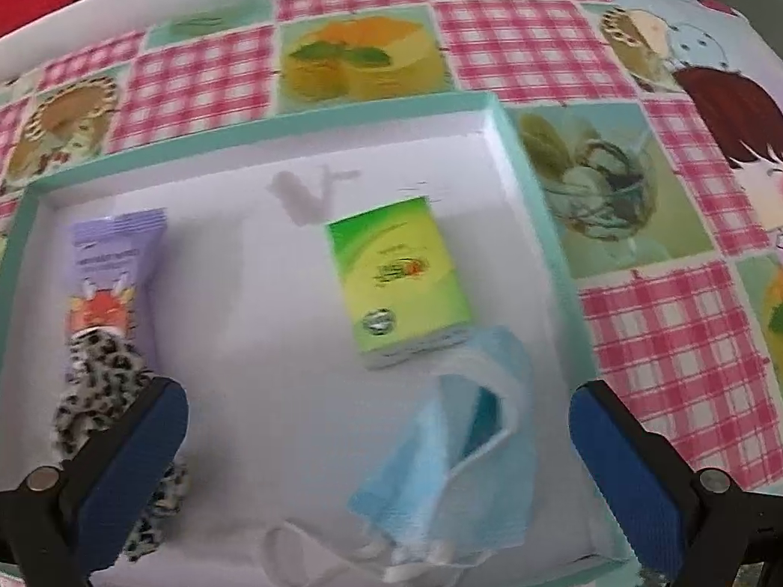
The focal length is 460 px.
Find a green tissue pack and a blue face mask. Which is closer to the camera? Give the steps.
Green tissue pack: at (400, 281), depth ≈ 18.4 cm
Blue face mask: at (462, 475), depth ≈ 12.4 cm
Depths: 12.4 < 18.4
Closer to the camera: blue face mask
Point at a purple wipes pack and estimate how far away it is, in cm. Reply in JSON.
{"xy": [108, 272], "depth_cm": 20.2}
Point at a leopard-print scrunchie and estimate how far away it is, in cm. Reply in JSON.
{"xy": [96, 378], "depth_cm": 13.6}
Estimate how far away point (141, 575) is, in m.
0.15
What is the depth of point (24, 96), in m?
0.33
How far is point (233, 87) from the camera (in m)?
0.30
